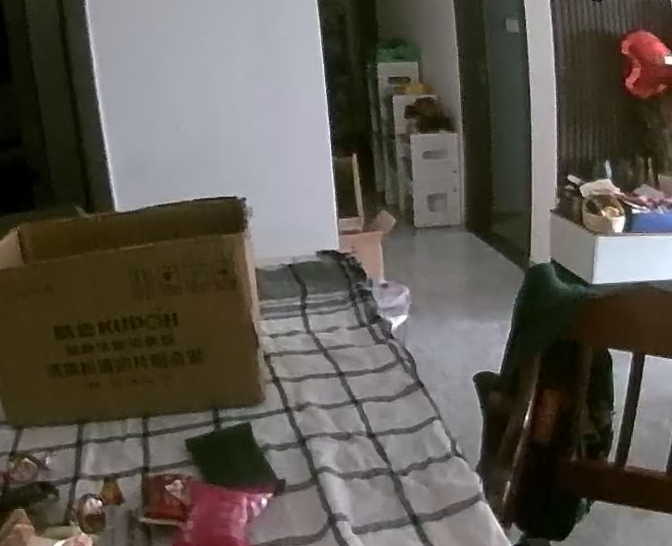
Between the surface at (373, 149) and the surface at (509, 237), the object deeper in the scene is the surface at (373, 149).
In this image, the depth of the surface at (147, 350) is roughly 0.5 meters.
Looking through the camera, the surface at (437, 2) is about 3.6 meters away.
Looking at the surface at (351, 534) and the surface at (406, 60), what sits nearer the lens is the surface at (351, 534).
